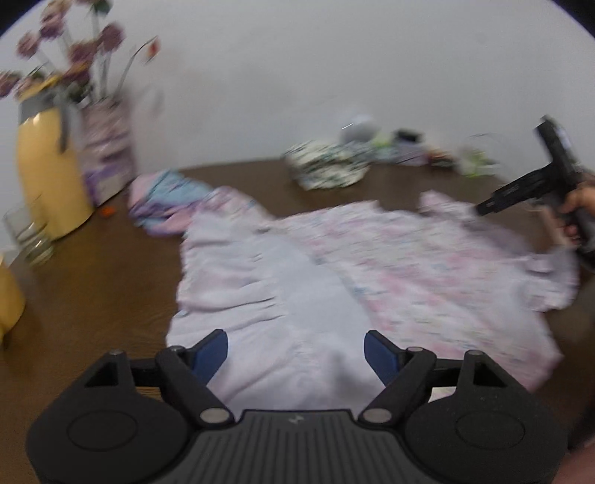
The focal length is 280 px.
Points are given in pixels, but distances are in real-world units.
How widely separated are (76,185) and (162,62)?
386 mm

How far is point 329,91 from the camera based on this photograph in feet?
2.07

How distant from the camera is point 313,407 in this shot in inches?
7.19

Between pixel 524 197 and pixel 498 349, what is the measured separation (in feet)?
0.64

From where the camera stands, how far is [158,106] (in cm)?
56.9

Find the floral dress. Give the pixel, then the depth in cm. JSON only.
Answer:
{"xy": [391, 260], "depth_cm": 31.7}

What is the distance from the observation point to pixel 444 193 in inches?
21.38

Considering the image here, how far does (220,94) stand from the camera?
0.59m

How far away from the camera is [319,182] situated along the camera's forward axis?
0.52 metres

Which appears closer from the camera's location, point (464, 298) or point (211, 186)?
point (464, 298)

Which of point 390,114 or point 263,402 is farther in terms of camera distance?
point 390,114

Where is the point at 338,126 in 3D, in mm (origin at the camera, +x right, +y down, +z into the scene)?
(115, -405, 697)

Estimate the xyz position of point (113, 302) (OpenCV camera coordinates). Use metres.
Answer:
(-0.215, 0.037, 0.269)

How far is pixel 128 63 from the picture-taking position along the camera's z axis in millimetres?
467

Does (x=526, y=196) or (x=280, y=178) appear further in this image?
(x=280, y=178)

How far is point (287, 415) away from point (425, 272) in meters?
0.29

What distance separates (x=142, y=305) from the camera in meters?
0.27

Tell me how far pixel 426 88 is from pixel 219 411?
0.92m
